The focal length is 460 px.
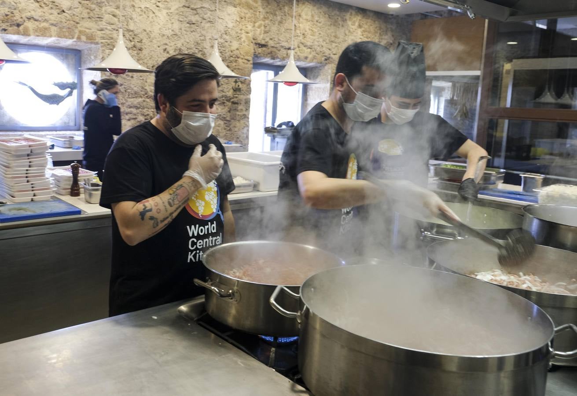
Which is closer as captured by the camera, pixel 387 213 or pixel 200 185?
pixel 200 185

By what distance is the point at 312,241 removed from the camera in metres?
2.01

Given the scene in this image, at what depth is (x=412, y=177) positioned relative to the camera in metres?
2.51

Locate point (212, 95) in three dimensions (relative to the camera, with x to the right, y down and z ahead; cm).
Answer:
(-28, -38, 167)

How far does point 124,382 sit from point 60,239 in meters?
2.19

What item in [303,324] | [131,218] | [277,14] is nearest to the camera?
[303,324]

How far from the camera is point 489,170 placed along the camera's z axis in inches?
154

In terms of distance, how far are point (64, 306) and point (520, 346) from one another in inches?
111

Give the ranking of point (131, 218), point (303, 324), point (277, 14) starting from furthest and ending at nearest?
point (277, 14) > point (131, 218) > point (303, 324)

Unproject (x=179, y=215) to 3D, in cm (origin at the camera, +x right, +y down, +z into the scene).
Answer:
(-38, 6, 160)

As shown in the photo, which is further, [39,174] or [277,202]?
[39,174]

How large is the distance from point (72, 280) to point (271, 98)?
5673 millimetres

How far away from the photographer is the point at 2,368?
96 centimetres

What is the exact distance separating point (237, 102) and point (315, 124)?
5.54m

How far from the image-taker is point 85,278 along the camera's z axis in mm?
3021

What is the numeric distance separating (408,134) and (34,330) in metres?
2.56

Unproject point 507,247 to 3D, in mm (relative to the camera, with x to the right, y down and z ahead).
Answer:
(660, 150, 1374)

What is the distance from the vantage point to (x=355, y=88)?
6.04ft

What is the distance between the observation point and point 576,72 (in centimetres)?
455

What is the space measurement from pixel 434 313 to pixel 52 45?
6215 millimetres

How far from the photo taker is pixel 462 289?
3.50ft

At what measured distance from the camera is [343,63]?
6.06 ft

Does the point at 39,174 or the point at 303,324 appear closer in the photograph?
the point at 303,324
